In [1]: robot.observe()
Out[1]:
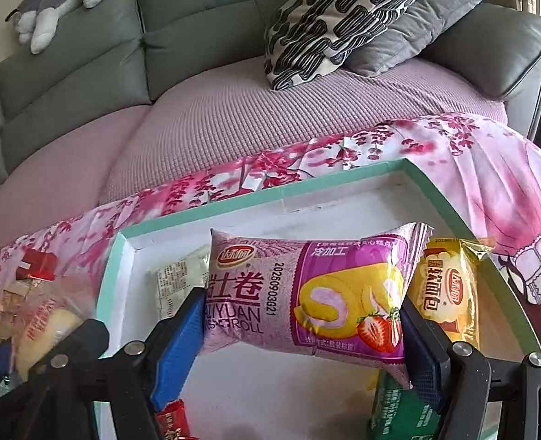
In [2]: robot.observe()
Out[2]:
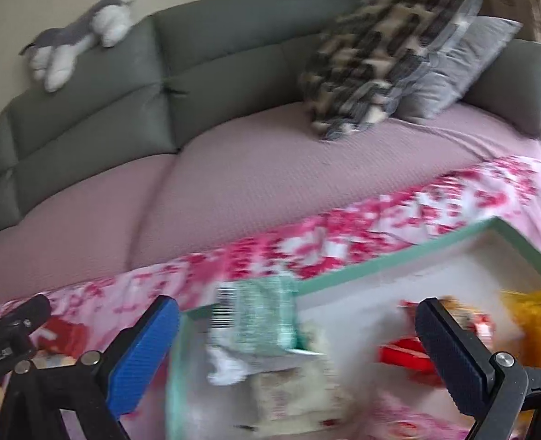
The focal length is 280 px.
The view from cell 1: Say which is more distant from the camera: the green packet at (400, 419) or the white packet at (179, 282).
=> The white packet.
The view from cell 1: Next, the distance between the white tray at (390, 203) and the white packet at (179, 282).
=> 19.4 centimeters.
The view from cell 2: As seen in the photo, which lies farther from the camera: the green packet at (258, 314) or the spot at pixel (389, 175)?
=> The spot at pixel (389, 175).
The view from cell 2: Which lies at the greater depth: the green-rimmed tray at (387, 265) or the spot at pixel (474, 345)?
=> The green-rimmed tray at (387, 265).
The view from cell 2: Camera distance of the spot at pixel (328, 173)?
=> 38.2 centimeters.
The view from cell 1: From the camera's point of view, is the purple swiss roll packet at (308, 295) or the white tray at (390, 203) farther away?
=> The white tray.
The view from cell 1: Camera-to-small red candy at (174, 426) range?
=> 13.7 centimeters.
